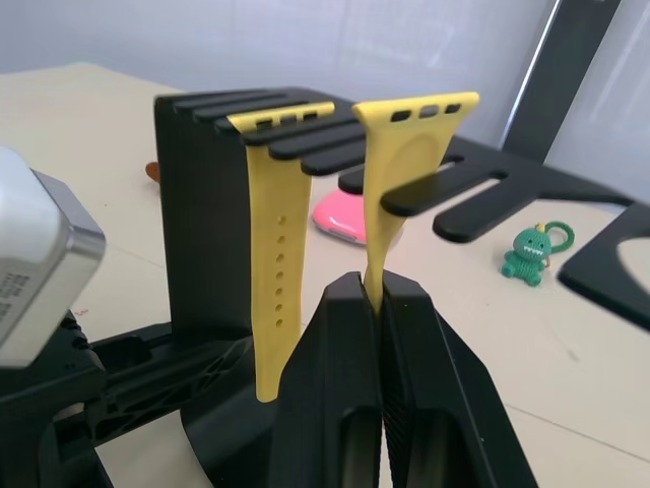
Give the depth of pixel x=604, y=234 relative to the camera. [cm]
7.6
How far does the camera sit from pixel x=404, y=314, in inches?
2.9
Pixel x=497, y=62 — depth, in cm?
65.8
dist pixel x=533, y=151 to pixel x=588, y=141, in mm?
80
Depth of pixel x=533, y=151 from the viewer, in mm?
660
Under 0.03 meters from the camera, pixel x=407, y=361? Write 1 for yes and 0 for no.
0
